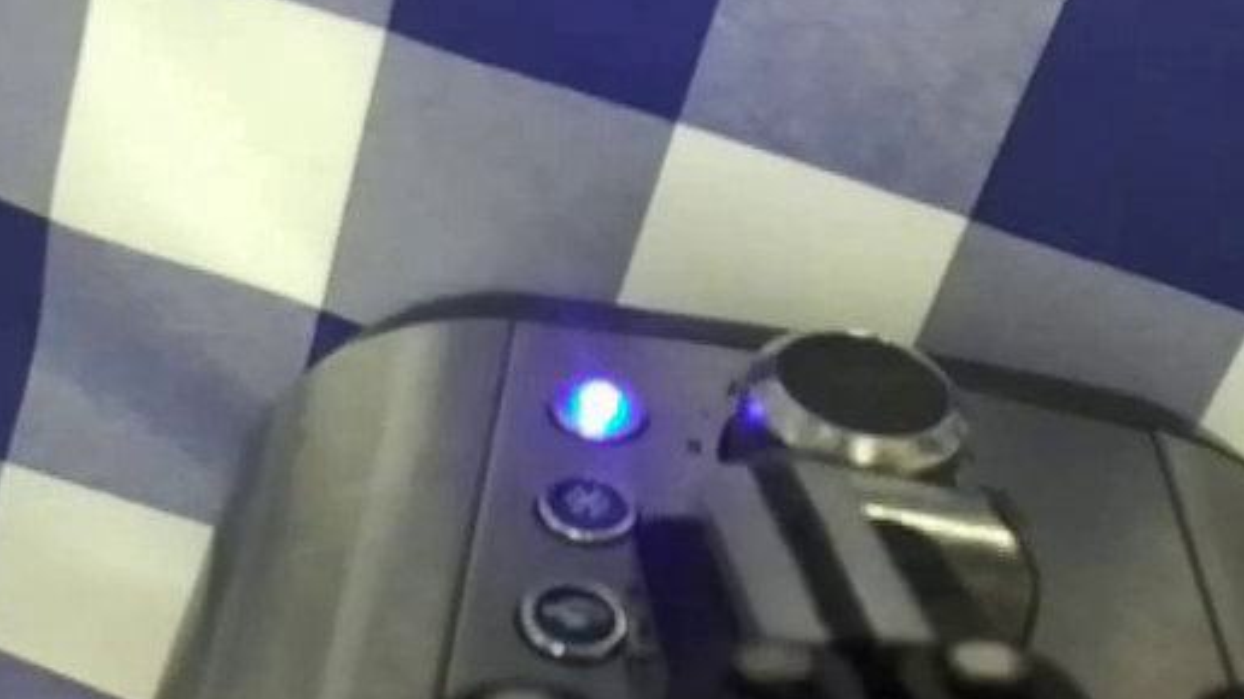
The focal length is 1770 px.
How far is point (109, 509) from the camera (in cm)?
27.2
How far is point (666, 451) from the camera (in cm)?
19.3
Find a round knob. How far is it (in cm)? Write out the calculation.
Location: (852, 406)
Edge pixels: (746, 374), (965, 426)
Apparent size = sqrt((965 - 746)^2 + (426 - 374)^2) = 225 px
Physical size ≈ 2.3 cm
Depth = focal length * physical size / apparent size = 1770 * 2.3 / 225 = 18.1 cm
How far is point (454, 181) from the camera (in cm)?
23.7
